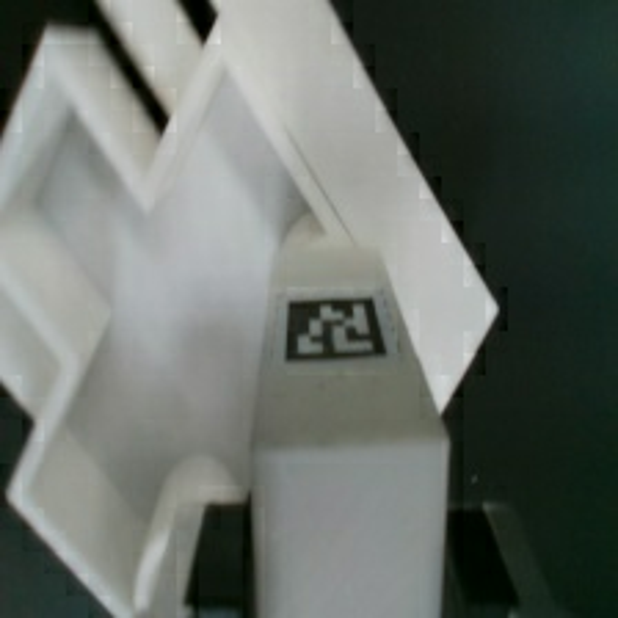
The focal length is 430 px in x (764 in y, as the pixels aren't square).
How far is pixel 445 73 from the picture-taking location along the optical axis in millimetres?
146

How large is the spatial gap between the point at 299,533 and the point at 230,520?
2.0 centimetres

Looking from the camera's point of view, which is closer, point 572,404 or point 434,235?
point 434,235

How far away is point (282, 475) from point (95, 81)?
0.097 meters

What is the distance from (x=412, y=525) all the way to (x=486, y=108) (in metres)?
0.110

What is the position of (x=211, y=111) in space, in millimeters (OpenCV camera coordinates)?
(-33, -35, 141)

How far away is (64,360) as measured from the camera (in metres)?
0.126

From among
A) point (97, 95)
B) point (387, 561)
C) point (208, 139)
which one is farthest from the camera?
point (208, 139)

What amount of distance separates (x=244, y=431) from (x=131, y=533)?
4.5cm

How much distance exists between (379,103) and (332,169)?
1.6cm

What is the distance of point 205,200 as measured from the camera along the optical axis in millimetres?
146

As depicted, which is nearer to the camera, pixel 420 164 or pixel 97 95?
pixel 97 95

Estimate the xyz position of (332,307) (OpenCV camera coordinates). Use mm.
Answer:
(4, 0, 90)

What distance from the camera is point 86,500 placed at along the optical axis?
14.9 centimetres

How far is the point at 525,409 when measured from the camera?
169 millimetres

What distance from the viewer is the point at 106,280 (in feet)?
0.486

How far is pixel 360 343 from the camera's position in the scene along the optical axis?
0.080 metres

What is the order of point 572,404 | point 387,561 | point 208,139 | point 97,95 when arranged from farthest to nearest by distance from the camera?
point 572,404 → point 208,139 → point 97,95 → point 387,561

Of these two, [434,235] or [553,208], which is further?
[553,208]

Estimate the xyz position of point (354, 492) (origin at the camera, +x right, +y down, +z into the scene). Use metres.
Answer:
(0.006, 0.015, 0.062)

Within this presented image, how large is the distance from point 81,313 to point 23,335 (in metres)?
0.021

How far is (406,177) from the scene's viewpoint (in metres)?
0.121

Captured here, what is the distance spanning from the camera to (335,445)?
6.1 cm
